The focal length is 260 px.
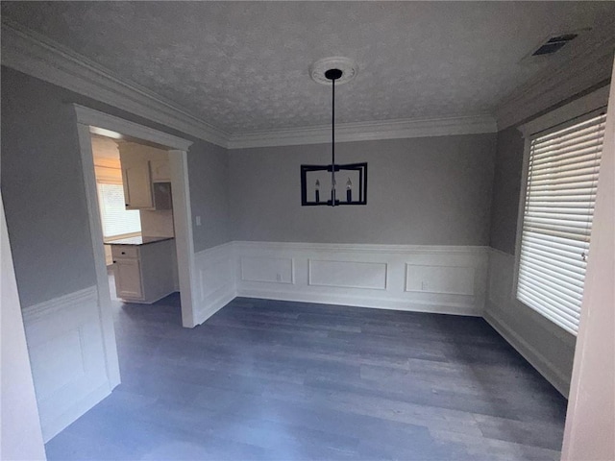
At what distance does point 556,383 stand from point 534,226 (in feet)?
4.19

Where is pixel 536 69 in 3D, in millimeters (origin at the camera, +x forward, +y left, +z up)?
(1916, -1689, 1186)

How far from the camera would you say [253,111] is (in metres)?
2.78

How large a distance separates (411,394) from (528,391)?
898 mm

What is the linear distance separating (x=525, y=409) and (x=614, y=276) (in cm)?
205

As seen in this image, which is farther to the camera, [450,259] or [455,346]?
[450,259]

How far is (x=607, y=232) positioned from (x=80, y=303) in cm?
265

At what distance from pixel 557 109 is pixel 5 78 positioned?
3.70 metres

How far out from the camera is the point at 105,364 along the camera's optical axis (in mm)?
2059

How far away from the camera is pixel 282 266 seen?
3852 millimetres

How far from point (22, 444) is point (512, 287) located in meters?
3.41

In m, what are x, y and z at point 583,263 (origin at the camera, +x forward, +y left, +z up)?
(1.81, -1.92, -0.23)

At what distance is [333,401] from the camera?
1.94 m

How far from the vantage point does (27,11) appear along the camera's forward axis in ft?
4.23

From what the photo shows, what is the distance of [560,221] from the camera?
6.70 feet

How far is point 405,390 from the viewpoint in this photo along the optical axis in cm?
205

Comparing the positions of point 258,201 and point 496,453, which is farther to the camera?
point 258,201

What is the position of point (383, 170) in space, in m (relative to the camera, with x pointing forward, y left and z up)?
(3.34, -0.98, 0.77)

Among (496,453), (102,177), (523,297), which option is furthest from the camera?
(102,177)

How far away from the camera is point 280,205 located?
3.72 m

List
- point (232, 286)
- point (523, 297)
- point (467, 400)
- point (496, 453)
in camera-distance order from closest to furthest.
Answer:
point (496, 453) < point (467, 400) < point (523, 297) < point (232, 286)

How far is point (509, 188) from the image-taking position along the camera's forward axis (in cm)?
273

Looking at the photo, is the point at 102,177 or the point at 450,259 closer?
the point at 450,259
